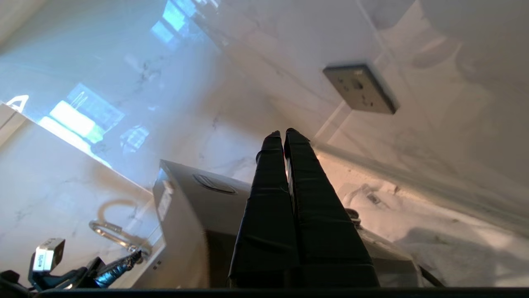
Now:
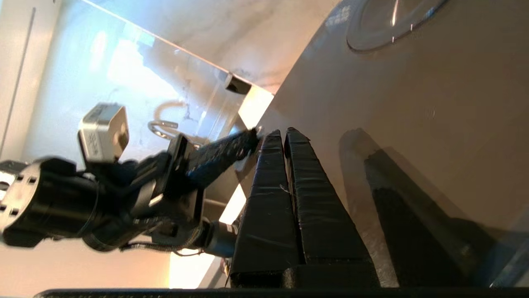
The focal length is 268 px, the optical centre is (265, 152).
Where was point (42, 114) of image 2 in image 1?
out of view
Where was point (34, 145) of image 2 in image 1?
out of view
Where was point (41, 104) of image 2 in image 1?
out of view
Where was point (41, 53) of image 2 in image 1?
out of view
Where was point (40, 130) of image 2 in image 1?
out of view
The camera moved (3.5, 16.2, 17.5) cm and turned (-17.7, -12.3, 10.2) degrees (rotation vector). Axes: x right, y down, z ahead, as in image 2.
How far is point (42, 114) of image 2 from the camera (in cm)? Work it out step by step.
Match in image 1: out of view, so can't triangulate
Depth by eye ≈ 112.1 cm
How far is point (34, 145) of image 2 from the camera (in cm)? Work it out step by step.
Match in image 1: out of view, so can't triangulate
Depth by eye ≈ 116.4 cm
